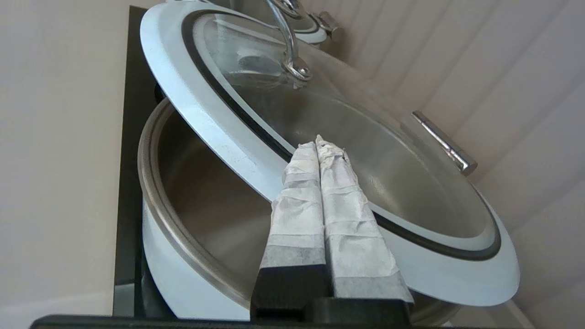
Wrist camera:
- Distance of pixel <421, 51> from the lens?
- Approx. 43.9 cm.
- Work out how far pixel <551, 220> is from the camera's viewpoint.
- Approx. 30.4 cm.
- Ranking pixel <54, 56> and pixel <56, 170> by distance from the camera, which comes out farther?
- Pixel <54, 56>.
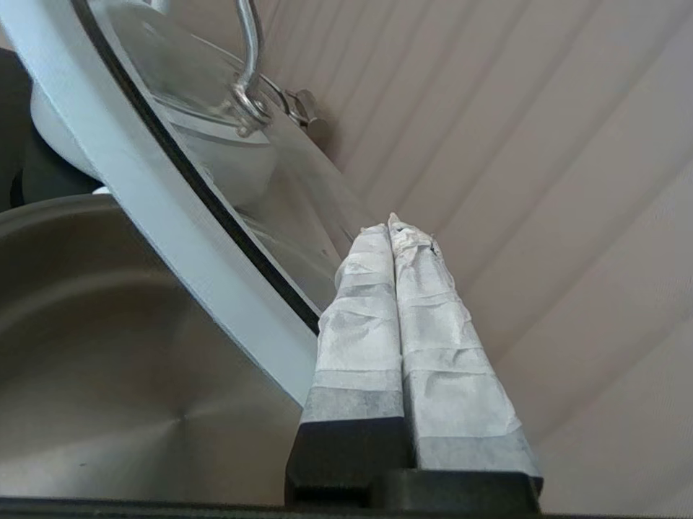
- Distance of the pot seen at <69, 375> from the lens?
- Approx. 31.6 cm.
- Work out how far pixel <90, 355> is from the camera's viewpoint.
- Approx. 32.9 cm.
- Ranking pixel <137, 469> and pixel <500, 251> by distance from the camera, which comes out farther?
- Pixel <500, 251>.
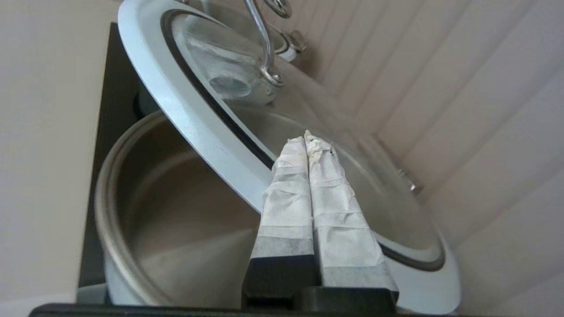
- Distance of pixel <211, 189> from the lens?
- Approx. 35.6 cm.
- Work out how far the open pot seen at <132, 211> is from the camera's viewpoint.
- Approx. 28.7 cm.
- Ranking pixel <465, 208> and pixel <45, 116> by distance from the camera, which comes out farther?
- Pixel <45, 116>.
